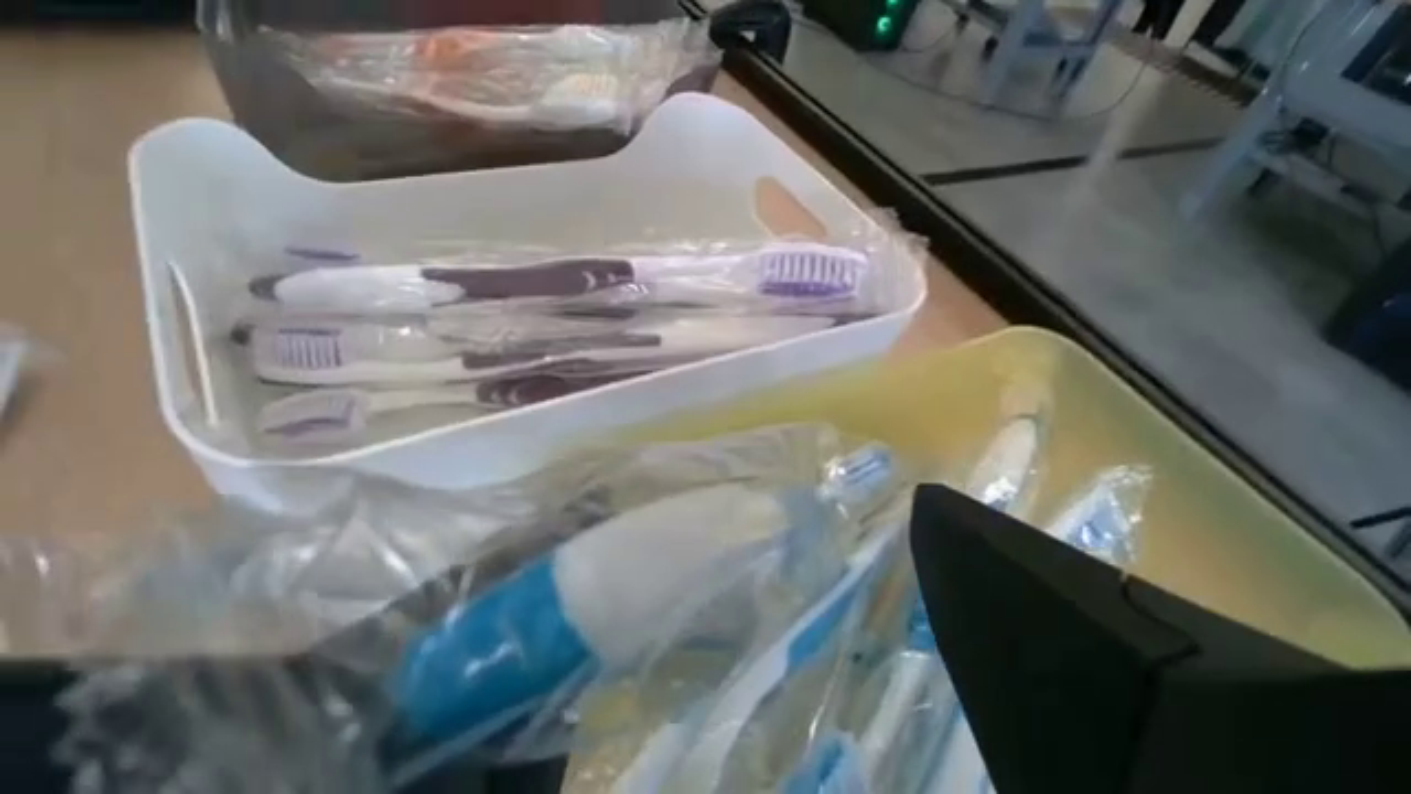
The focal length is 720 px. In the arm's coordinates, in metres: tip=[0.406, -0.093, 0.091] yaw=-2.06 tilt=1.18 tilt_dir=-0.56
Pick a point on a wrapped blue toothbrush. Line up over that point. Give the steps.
Wrapped blue toothbrush: pixel (563, 596)
Going straight down, the gripper lands at: (731, 618)
Gap right in the picture: about -0.028 m
Gap up in the picture: about -0.025 m, after correcting for the viewing angle (in raw pixels, the point is above the landing spot)
Picture right, in the arm's axes = (cos(yaw), sin(yaw)) = (cos(-2.06), sin(-2.06)) = (-0.470, -0.883)
Picture up, in the arm's axes = (-sin(yaw), cos(yaw)) = (0.883, -0.470)
Move = gap right * picture right + gap up * picture up = -0.028 * (-0.470, -0.883) + (-0.025) * (0.883, -0.470) = (-0.009, 0.036) m
New position = tip + move = (0.406, -0.093) + (-0.009, 0.036) = (0.397, -0.057) m
Distance to move = sqrt((-0.009)^2 + 0.036^2) = 0.037 m
Lined up before moving (within 0.02 m)? 0.037 >= 0.02, so no
